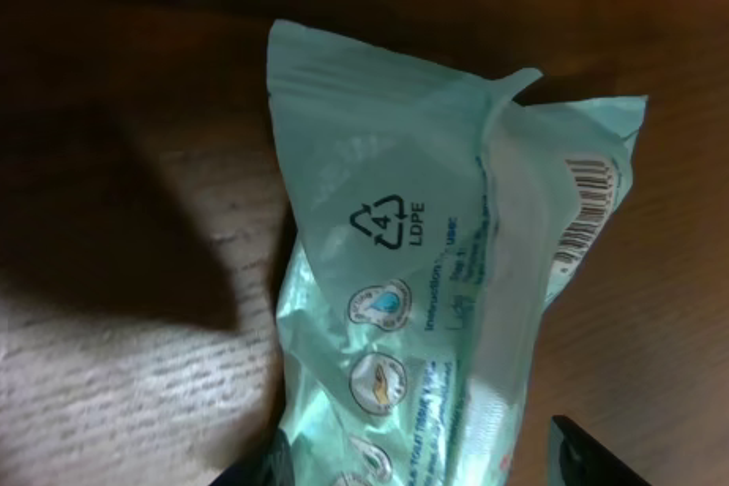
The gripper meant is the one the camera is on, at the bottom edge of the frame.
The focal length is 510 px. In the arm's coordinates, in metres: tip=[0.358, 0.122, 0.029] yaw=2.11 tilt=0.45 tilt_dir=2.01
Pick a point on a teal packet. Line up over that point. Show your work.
Teal packet: pixel (455, 186)
Spot straight below the gripper: (386, 435)
Error right in the image: about 0.015 m
Error up in the image: about 0.048 m
Image right, in the arm's axes = (cos(yaw), sin(yaw)) = (cos(2.11), sin(2.11)) = (-0.513, 0.858)
Image up, in the arm's axes = (-sin(yaw), cos(yaw)) = (-0.858, -0.513)
Move = error right * image right + error up * image up = 0.015 * (-0.513, 0.858) + 0.048 * (-0.858, -0.513) = (-0.049, -0.012) m
Goal = tip + move = (0.358, 0.122) + (-0.049, -0.012) = (0.309, 0.110) m
Distance to move = sqrt((-0.049)^2 + (-0.012)^2) = 0.050 m
Lined up already (within 0.02 m)? 0.050 >= 0.02, so no
